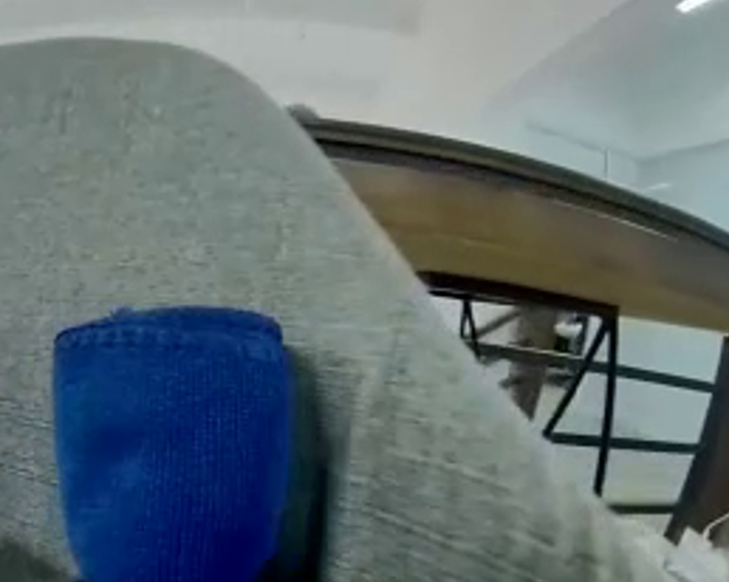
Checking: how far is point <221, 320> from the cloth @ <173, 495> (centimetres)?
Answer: Close to 3.7 centimeters.
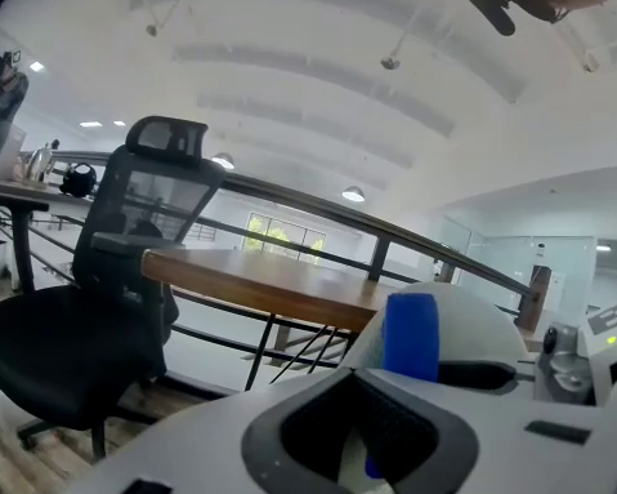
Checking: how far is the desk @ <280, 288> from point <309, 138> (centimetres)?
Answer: Close to 494.2 centimeters.
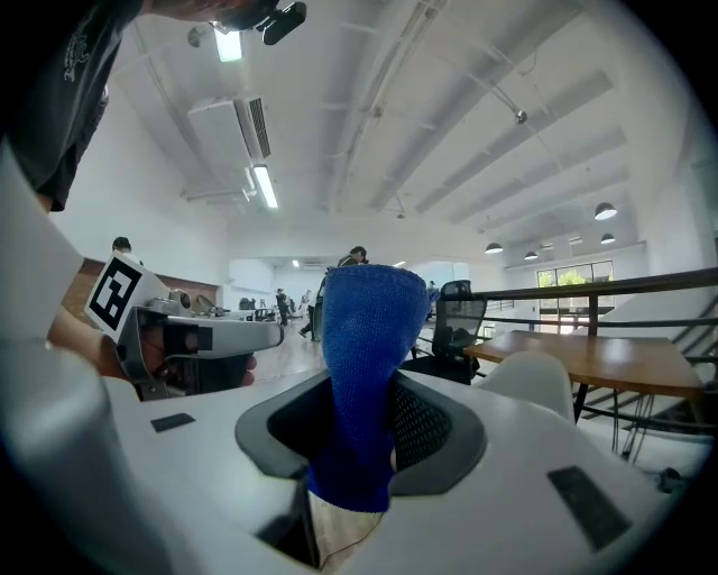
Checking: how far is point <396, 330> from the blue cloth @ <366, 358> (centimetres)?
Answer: Close to 2.3 centimeters.
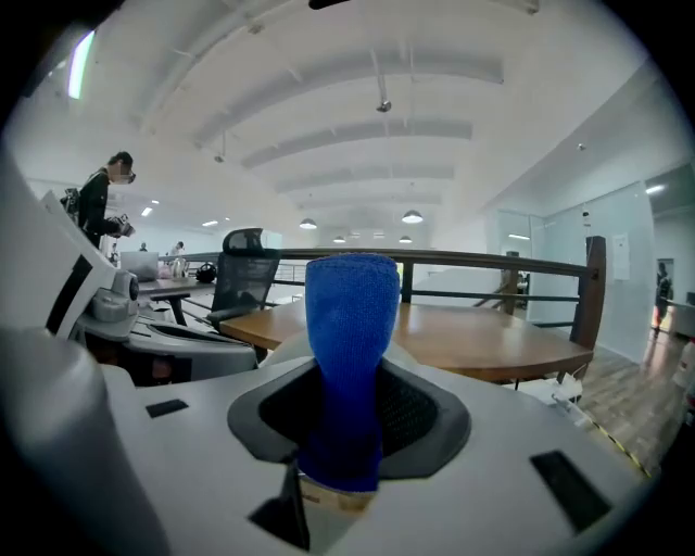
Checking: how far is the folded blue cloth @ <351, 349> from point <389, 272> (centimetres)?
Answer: Close to 4.9 centimeters.
